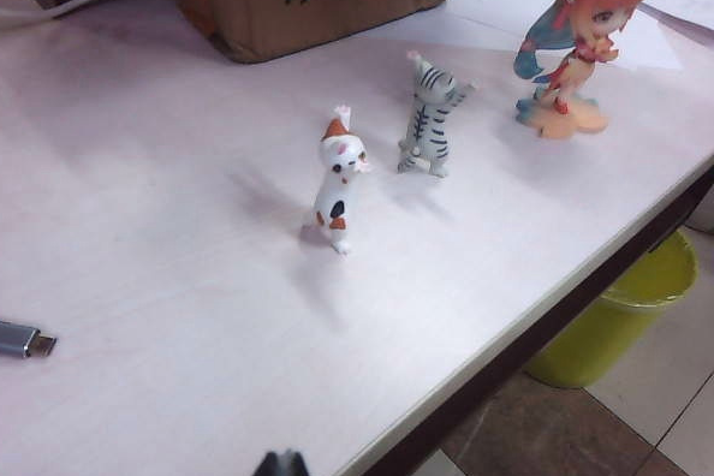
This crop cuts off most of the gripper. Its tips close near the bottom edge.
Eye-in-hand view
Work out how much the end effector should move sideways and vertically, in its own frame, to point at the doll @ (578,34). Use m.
0.127 m to the right, 0.042 m up
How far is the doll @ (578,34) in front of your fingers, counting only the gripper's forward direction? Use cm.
23.1 cm
